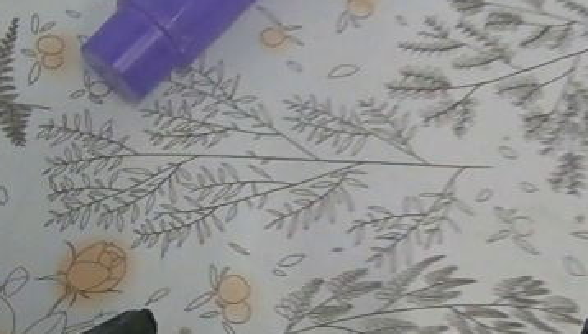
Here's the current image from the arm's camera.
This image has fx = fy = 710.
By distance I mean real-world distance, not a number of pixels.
point (564,96) ↔ point (352,272) distance = 4 in
camera depth of point (158,91) = 10 in
point (330,58) depth (from camera) = 11 in
measured depth of point (352,272) = 9 in
point (478,125) depth = 10 in
point (564,96) distance from viewpoint = 11 in
